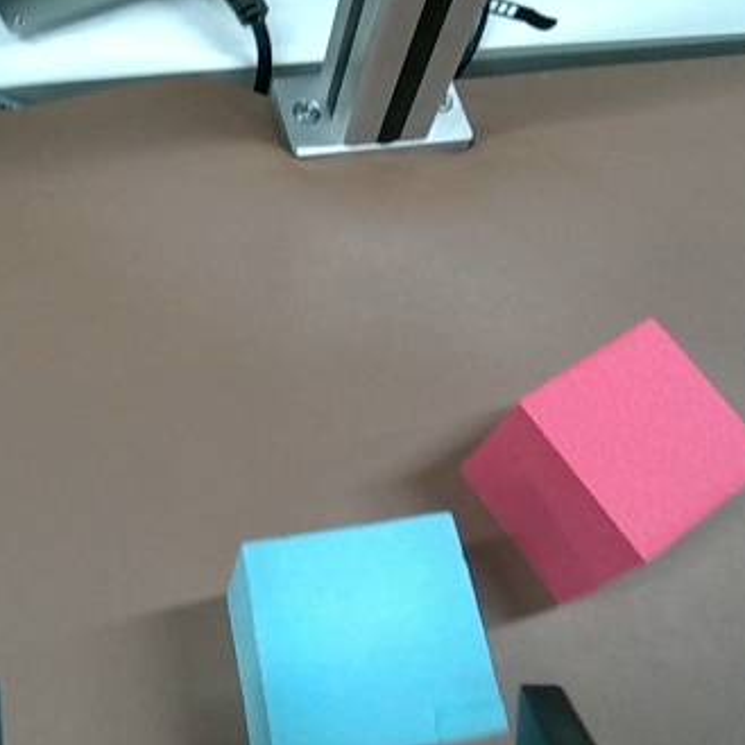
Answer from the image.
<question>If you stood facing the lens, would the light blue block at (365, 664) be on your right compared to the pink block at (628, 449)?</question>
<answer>yes</answer>
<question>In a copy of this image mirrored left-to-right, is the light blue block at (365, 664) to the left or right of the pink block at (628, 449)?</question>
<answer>right</answer>
